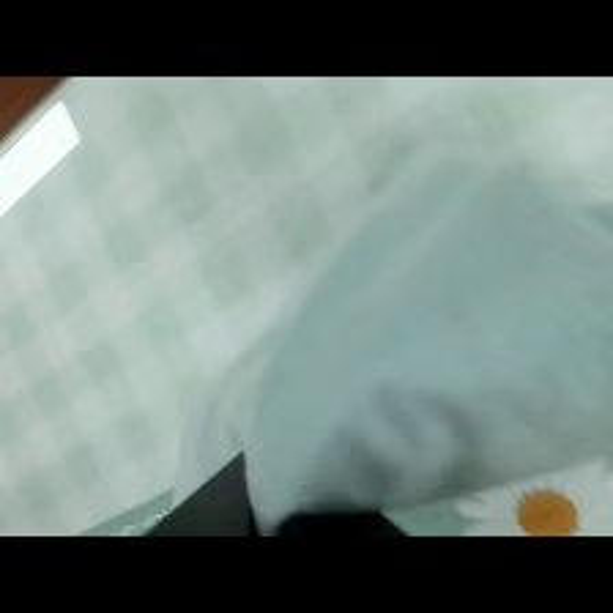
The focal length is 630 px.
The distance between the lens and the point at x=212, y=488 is 157 millimeters.
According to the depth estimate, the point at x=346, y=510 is 144 millimeters from the camera.
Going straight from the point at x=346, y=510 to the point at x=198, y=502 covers 35 millimeters.
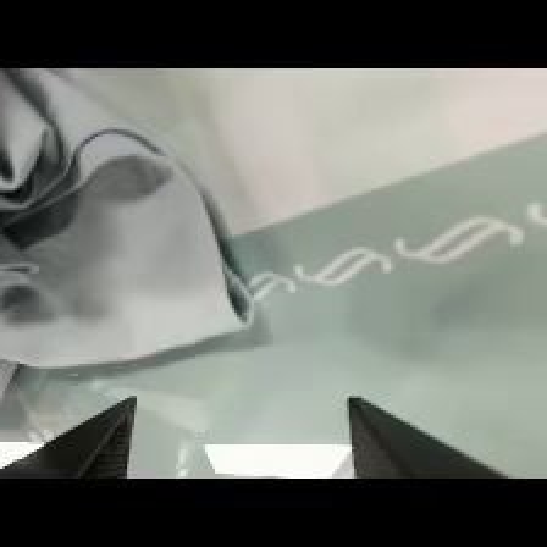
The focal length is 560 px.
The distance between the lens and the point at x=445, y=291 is 165 millimeters.
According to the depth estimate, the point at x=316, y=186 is 175 millimeters from the camera.
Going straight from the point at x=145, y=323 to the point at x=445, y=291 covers 133 millimeters.
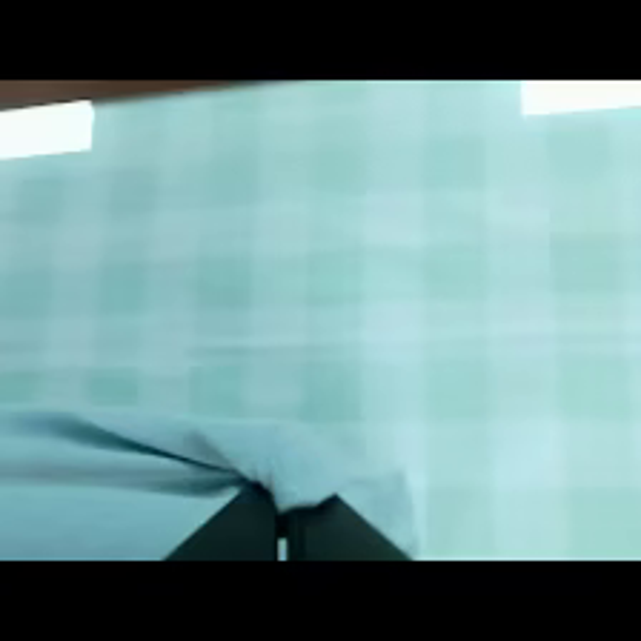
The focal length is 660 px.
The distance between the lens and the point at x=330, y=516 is 154 millimeters.
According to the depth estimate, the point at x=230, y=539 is 140 millimeters from the camera.
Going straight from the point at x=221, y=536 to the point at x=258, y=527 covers 10 millimeters.
